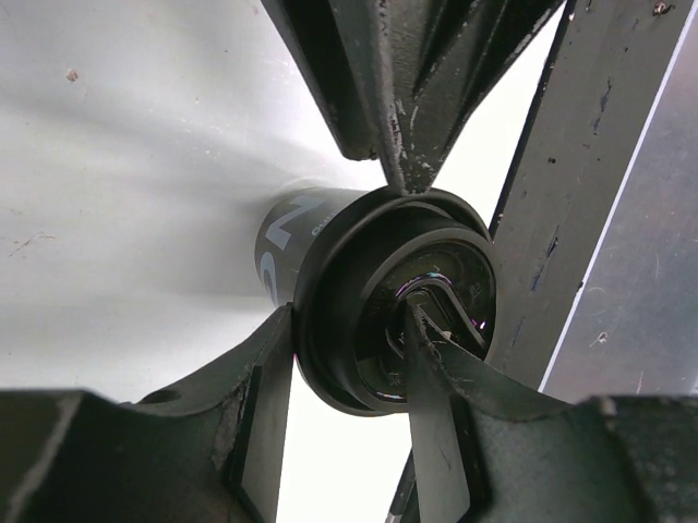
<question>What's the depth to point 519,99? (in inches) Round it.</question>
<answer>11</answer>
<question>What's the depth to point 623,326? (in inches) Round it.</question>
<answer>16</answer>
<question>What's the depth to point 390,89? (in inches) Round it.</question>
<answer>4</answer>
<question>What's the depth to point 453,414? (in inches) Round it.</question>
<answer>3</answer>
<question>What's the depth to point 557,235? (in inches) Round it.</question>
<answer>13</answer>
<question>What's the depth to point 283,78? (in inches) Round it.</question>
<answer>8</answer>
